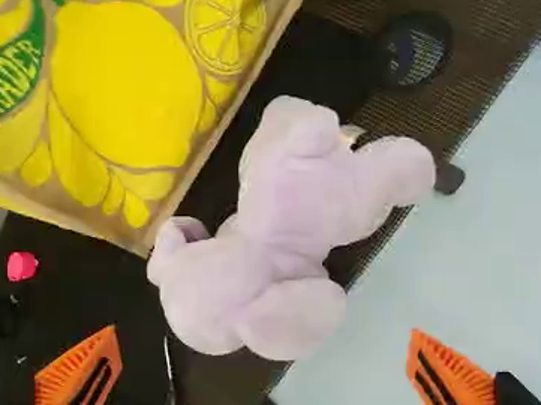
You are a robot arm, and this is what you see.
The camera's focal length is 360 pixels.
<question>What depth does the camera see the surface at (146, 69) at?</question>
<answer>448 millimeters.</answer>
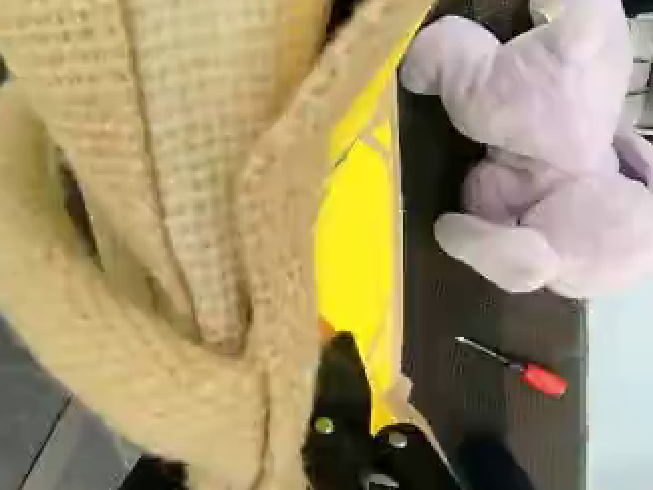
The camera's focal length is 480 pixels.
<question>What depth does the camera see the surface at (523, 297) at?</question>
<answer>649 millimeters.</answer>
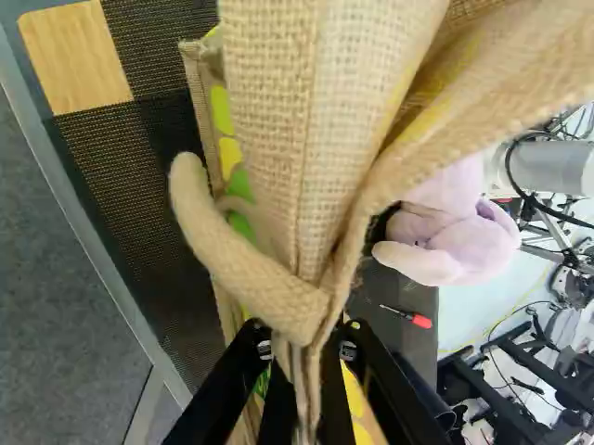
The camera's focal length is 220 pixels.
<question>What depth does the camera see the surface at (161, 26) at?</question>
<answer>287 millimeters.</answer>
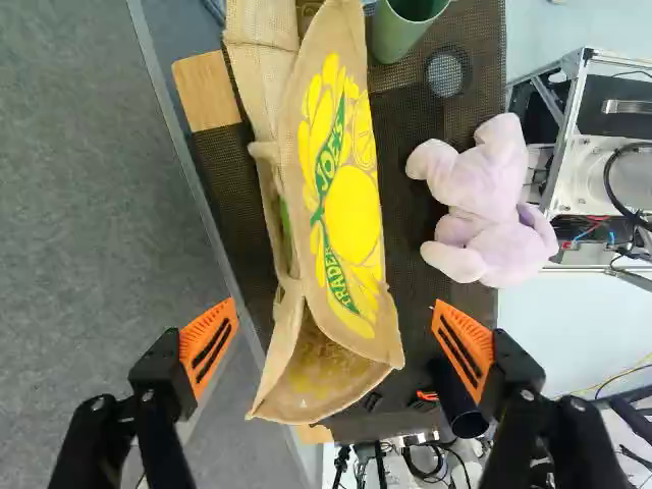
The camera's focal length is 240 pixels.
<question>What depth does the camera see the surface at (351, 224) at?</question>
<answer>417 millimeters.</answer>
